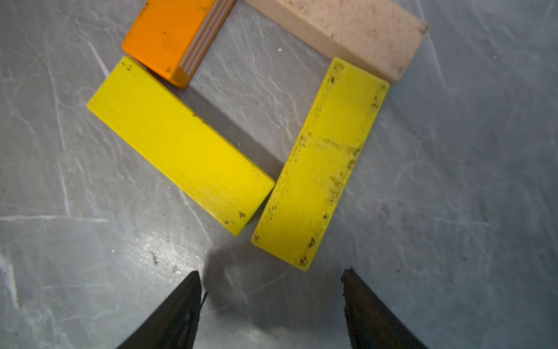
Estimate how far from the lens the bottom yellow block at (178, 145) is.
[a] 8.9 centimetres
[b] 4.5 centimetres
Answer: [a]
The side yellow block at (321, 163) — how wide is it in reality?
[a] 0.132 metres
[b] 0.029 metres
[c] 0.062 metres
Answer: [b]
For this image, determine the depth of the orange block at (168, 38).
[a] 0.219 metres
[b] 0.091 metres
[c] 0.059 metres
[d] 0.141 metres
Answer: [b]
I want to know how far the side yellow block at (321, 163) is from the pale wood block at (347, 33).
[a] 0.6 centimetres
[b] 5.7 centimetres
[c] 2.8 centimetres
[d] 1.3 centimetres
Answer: [b]
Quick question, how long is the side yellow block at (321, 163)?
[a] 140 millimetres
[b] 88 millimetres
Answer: [b]
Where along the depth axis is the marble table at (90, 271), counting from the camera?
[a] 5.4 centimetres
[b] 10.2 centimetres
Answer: [b]
